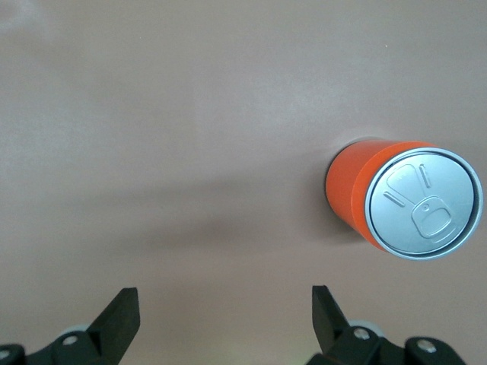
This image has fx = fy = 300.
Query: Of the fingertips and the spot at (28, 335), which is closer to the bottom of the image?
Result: the spot at (28, 335)
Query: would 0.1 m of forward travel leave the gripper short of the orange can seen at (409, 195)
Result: yes
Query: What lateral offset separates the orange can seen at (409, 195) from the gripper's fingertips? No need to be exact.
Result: 10 in right
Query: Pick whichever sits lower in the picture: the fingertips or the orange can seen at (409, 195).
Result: the fingertips
